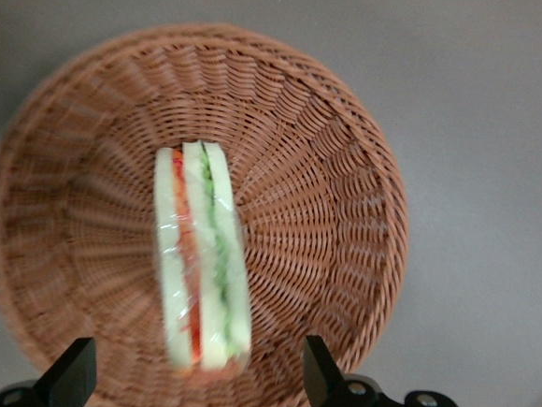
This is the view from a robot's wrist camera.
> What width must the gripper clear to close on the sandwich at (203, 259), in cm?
5.4 cm
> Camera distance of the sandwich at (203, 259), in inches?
8.8 in
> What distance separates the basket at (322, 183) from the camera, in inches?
11.0 in
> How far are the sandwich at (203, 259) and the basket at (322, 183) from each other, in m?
0.112 m
